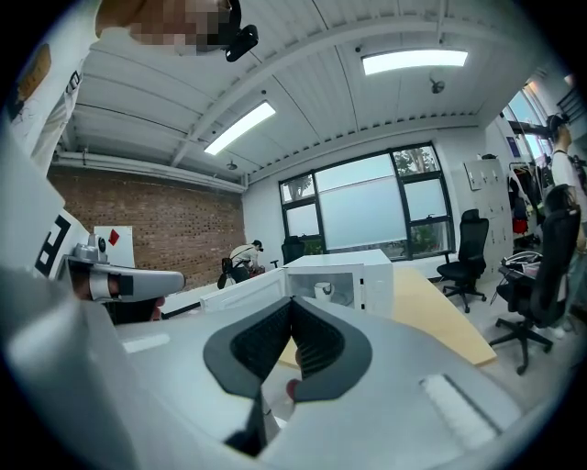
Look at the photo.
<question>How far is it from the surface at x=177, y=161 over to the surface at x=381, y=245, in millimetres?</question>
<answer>3944 mm</answer>
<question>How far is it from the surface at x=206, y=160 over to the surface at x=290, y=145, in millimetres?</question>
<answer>1687 mm</answer>
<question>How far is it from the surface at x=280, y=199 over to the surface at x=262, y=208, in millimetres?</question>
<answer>533 mm</answer>
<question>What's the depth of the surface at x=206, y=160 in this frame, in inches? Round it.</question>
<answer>91 in</answer>
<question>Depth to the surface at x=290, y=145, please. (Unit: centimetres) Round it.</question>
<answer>241 cm</answer>
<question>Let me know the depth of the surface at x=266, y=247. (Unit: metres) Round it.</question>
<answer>3.35 m</answer>
